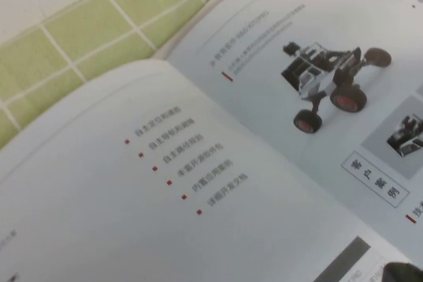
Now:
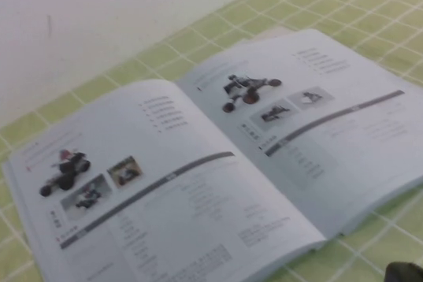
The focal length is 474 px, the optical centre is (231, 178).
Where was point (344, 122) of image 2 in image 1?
out of view
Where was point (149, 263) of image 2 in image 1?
out of view
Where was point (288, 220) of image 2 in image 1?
out of view
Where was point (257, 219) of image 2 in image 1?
out of view
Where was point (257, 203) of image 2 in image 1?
out of view
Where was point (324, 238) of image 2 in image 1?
out of view
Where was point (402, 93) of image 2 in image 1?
out of view
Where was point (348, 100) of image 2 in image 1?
out of view
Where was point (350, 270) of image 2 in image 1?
out of view
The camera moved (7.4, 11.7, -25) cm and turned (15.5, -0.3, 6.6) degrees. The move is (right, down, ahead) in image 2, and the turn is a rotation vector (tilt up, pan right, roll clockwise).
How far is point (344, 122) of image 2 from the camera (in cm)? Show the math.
Same point in image 1: out of view, so can't triangulate
Depth by eye ≈ 48.9 cm
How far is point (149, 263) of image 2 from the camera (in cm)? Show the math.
Same point in image 1: out of view, so can't triangulate
Depth by eye ≈ 39.6 cm
